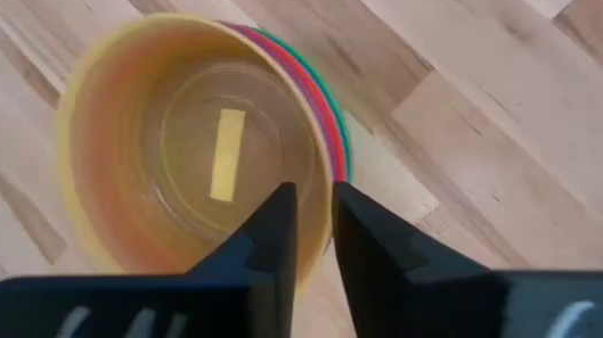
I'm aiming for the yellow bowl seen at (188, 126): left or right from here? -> left
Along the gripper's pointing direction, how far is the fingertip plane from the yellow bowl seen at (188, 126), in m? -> 0.055
